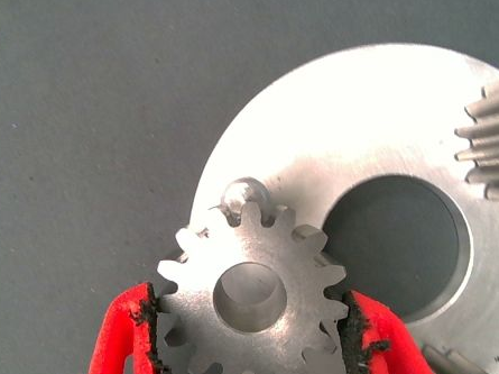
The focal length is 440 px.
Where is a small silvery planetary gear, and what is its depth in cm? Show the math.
Pixel: (259, 333)
Edge pixels: (217, 208), (289, 371)
Apparent size = √((289 - 217)² + (371 - 208)²) = 178 px
Real size ≈ 3.7 cm
Depth = focal length × real size / apparent size = 440 × 3.7 / 178 = 9.1 cm
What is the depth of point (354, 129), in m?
0.140
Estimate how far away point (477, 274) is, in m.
0.140
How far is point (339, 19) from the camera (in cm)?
14.7
